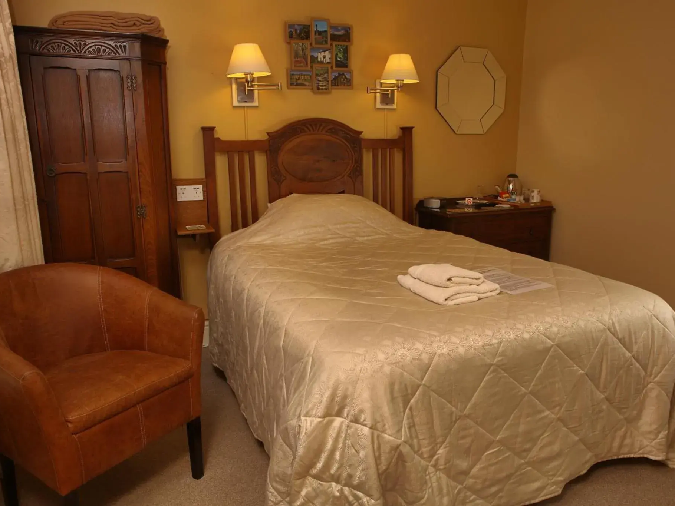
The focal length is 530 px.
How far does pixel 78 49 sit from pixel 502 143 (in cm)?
294

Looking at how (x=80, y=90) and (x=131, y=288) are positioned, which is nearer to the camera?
(x=131, y=288)

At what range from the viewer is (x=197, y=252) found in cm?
332

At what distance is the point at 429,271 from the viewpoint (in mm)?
2019

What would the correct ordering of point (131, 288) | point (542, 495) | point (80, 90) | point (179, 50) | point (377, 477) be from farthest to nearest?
point (179, 50) > point (80, 90) > point (131, 288) > point (542, 495) > point (377, 477)

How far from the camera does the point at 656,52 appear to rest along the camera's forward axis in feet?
9.89

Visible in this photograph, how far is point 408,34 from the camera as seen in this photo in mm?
3602

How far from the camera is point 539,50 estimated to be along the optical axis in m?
3.85

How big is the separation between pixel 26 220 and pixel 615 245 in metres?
3.30

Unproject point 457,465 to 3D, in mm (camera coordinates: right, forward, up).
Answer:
(366, 1594, -645)

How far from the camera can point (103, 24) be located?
2.84m

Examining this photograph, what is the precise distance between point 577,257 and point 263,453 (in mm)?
2593

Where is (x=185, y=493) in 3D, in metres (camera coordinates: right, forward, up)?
(-0.56, 1.97, -0.90)

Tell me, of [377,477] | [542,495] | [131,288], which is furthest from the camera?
[131,288]

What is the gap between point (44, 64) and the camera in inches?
97.5

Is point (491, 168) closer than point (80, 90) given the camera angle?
No

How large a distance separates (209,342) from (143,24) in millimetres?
1822

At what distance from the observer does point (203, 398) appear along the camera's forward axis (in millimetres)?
2700

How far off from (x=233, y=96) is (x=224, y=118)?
14 centimetres

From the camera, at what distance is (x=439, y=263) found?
238 centimetres

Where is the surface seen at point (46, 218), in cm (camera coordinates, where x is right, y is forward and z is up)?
(-141, 260, 17)

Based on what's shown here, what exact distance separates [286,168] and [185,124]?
2.14 feet

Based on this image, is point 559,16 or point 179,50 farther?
point 559,16
